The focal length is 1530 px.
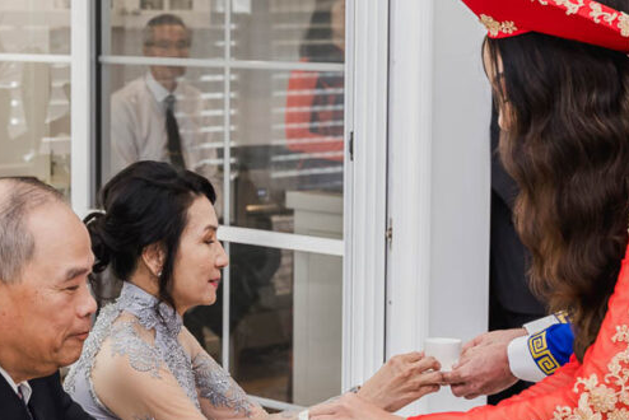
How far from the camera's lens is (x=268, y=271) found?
3.80 m

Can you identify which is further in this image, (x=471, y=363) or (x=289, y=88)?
(x=289, y=88)

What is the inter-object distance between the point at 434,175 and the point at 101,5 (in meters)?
1.36

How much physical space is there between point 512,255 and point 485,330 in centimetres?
22

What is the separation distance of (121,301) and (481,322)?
1117 millimetres

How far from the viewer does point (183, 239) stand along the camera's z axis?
2.67 metres

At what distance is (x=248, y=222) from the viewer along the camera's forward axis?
151 inches

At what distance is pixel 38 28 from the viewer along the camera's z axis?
14.7 ft

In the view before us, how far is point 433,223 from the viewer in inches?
133

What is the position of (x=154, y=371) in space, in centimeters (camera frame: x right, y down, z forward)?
(-27, 27, 257)

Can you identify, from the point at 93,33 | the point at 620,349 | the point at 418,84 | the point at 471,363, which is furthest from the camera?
the point at 93,33

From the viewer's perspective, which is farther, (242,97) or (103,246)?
(242,97)

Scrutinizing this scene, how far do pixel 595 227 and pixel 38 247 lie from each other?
68cm

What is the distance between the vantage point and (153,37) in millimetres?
4167

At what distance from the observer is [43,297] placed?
6.00 ft

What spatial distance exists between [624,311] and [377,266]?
1617mm

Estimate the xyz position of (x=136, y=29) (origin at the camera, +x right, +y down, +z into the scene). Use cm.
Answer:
(-49, -49, 422)

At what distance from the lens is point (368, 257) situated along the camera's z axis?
3.40 meters

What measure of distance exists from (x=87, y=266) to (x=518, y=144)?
551mm

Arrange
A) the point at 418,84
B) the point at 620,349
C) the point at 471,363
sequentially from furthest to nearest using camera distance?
the point at 418,84
the point at 471,363
the point at 620,349

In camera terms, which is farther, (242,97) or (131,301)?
(242,97)

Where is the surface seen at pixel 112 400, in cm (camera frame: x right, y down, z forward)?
(-34, 32, 257)

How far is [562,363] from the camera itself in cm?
236
